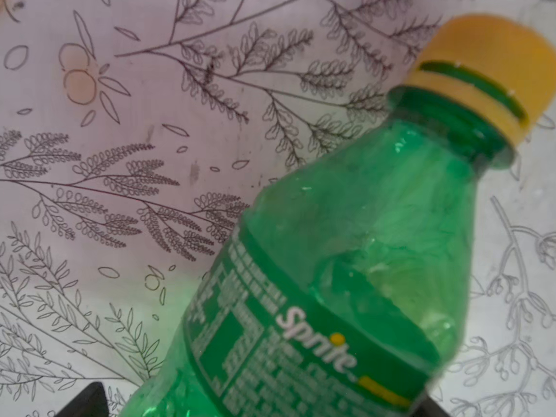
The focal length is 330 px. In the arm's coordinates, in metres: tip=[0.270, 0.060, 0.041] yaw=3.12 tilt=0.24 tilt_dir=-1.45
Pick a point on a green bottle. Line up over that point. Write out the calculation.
Green bottle: pixel (321, 328)
Where the gripper would land: (251, 403)
Gap right in the image: about 0.014 m
Gap up in the image: about 0.036 m
Image right, in the arm's axes = (cos(yaw), sin(yaw)) = (cos(3.12), sin(3.12)) = (-1.000, 0.022)
Image up, in the arm's axes = (-sin(yaw), cos(yaw)) = (-0.022, -1.000)
Move = gap right * image right + gap up * image up = 0.014 * (-1.000, 0.022) + 0.036 * (-0.022, -1.000) = (-0.015, -0.036) m
New position = tip + move = (0.270, 0.060) + (-0.015, -0.036) = (0.255, 0.024) m
Distance to move = sqrt((-0.015)^2 + (-0.036)^2) = 0.039 m
Lined up already (within 0.02 m)? 0.039 >= 0.02, so no
